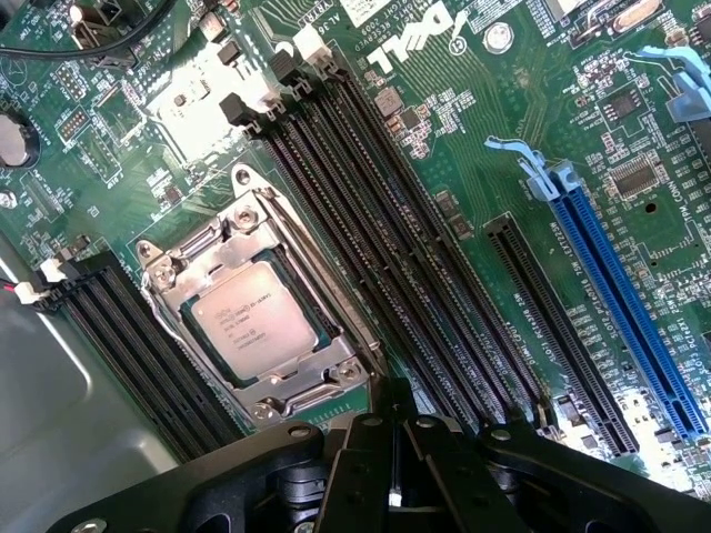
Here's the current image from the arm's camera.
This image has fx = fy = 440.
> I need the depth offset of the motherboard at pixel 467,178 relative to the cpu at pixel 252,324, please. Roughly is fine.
-3 cm
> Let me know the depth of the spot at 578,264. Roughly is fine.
14 cm
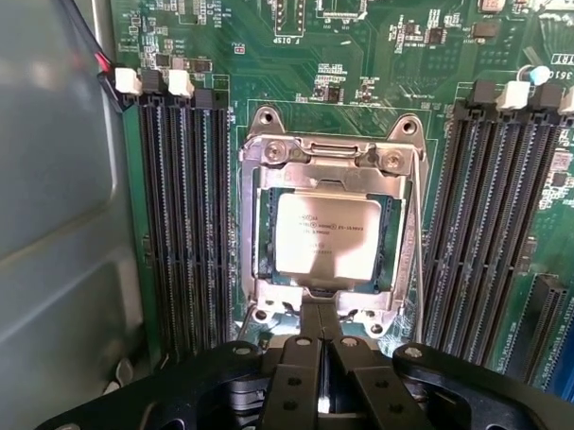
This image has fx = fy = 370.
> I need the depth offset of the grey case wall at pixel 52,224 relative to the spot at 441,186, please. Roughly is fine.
-2 cm
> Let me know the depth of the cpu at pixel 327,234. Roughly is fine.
16 cm
